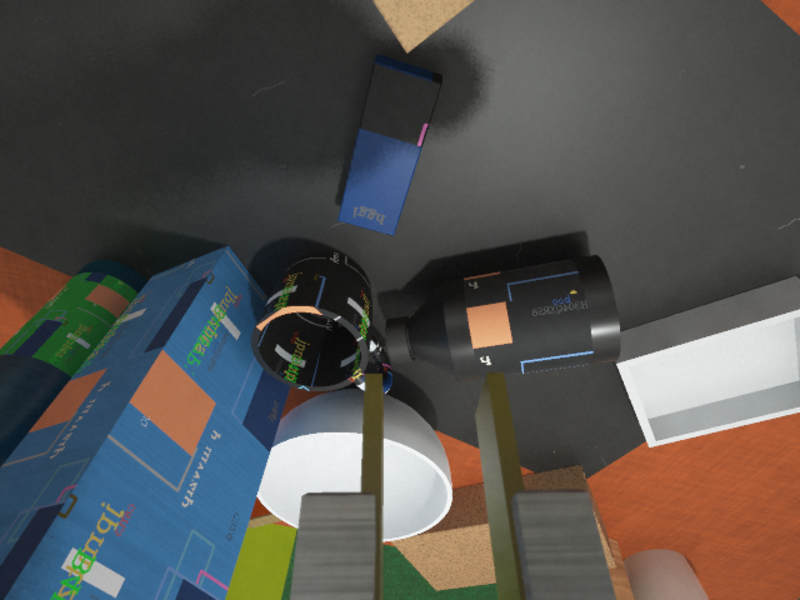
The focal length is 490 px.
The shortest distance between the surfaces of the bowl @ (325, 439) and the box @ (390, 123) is 12.8 cm.
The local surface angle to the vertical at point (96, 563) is 0 degrees.
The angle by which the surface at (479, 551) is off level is 0 degrees.
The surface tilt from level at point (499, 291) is 77 degrees.
